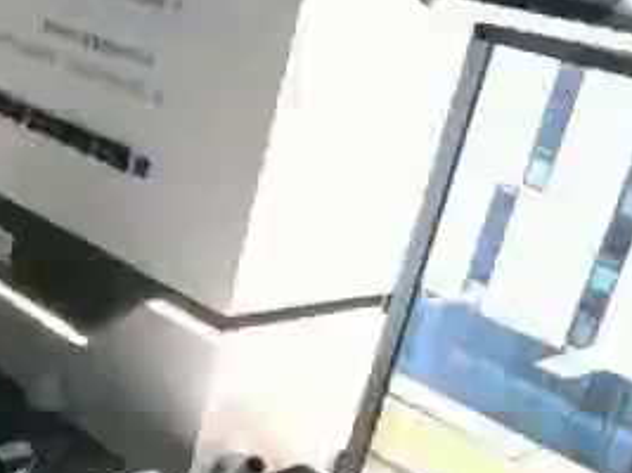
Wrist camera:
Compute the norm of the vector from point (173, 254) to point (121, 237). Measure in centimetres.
Approximately 23.4 cm.
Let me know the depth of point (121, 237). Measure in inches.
Roughly 133.4 in.
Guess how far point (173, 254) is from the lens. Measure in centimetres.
It's roughly 326.6 cm from the lens.
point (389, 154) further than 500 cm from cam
No.
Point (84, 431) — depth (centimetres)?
353.8 cm.
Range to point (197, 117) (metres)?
3.197 m or so.
